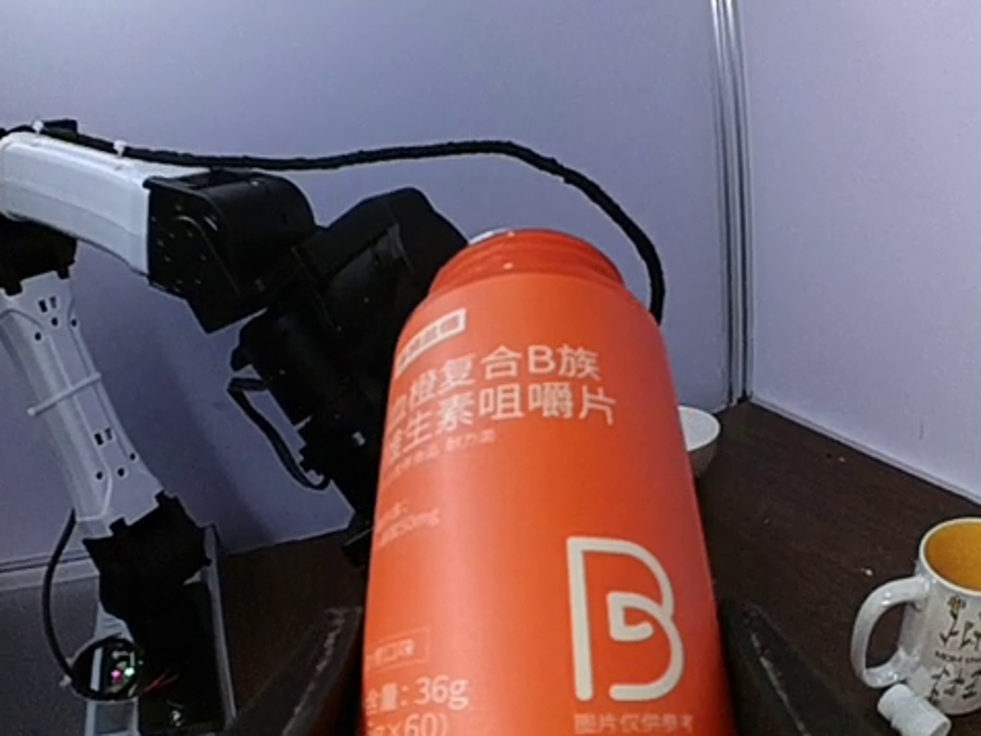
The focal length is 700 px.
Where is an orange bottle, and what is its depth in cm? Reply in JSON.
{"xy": [544, 635], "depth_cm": 7.1}
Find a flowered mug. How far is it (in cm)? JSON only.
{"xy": [969, 594], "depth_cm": 33.6}
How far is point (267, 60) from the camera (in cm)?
64.6
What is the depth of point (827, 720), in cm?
6.0
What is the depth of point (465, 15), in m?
0.73
